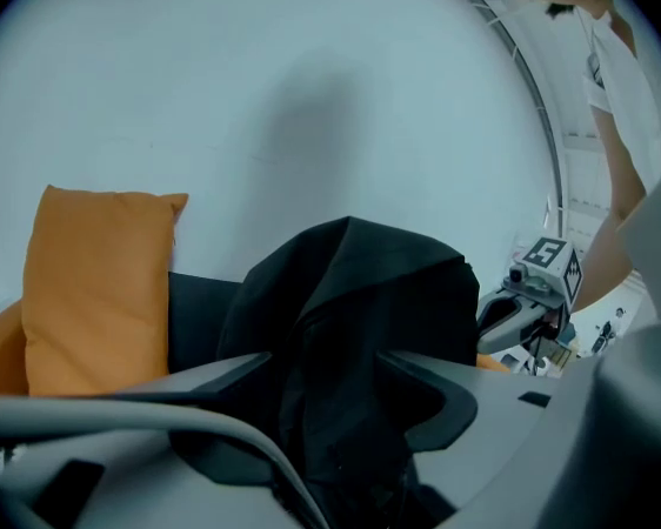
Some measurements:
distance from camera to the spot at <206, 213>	33.3 cm.
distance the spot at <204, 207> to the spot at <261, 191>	13.4 cm.
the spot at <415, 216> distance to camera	54.8 cm.
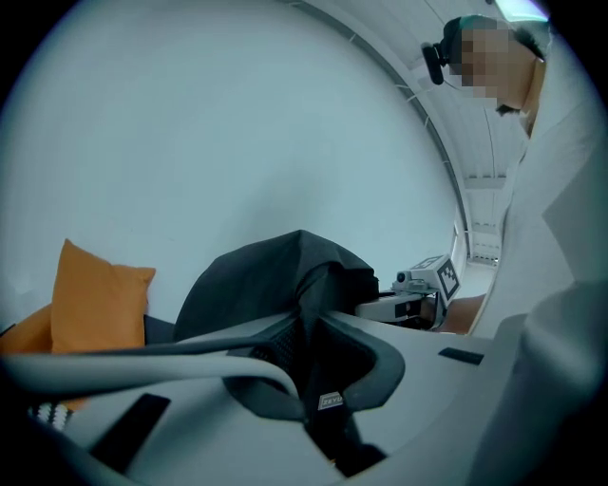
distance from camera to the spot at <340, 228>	63.5 cm.
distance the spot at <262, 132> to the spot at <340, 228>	50.2 cm.
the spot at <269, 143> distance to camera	45.4 cm.
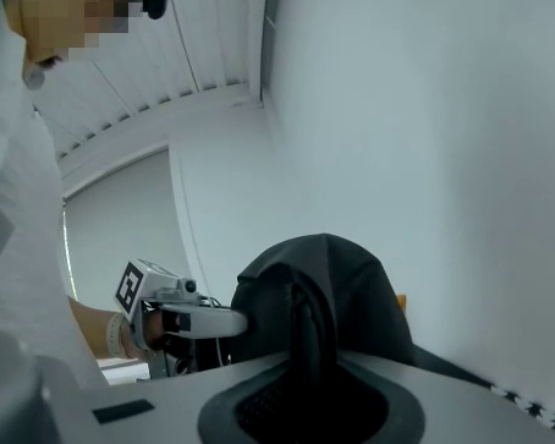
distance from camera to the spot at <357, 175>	62.8 cm.
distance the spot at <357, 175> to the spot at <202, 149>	154.4 cm.
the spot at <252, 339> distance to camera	17.4 cm.
